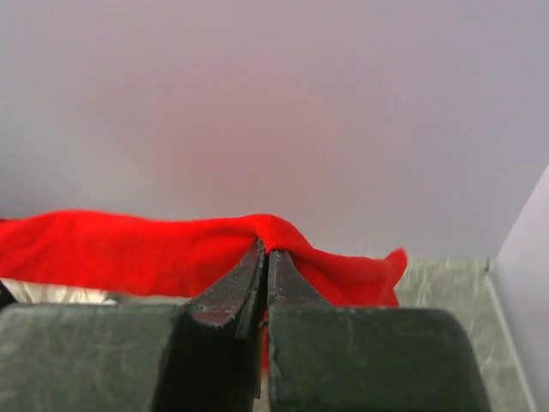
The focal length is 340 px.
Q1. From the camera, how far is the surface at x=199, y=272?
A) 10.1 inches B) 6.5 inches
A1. B)

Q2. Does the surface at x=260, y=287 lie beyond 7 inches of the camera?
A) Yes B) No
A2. B)

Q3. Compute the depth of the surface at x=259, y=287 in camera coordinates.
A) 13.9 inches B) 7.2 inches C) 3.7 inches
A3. C)

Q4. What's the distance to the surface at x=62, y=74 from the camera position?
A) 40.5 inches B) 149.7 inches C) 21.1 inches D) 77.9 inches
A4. C)

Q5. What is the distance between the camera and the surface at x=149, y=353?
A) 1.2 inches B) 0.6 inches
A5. A)

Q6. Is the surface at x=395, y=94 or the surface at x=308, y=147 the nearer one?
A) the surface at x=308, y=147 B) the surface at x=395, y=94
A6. B)

